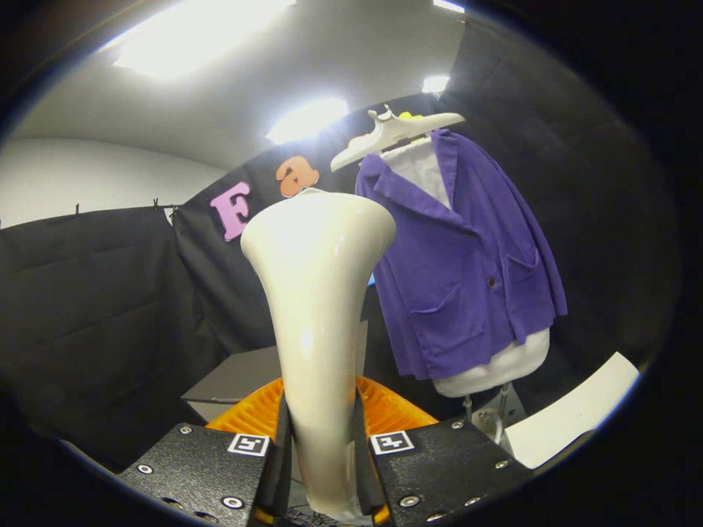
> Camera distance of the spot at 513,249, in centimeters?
40.2 cm.
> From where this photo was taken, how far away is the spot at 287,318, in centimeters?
10.4 cm.
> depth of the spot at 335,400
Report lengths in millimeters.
92 mm.
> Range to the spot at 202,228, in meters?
1.110 m.
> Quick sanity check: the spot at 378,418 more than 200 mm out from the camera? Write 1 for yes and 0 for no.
0
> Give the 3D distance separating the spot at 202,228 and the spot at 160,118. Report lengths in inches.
55.4 in.
